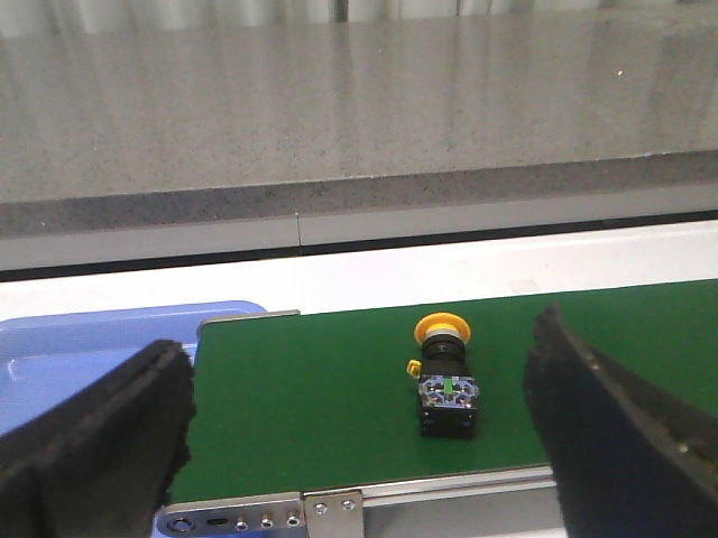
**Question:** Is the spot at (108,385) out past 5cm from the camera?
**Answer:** yes

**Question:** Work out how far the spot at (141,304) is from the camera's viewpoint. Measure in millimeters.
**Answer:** about 552mm

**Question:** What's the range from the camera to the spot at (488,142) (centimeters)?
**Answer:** about 62cm

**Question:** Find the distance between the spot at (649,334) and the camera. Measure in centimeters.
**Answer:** about 40cm

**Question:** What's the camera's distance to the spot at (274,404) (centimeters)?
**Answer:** about 37cm

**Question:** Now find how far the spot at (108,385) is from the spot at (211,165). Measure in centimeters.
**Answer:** about 53cm

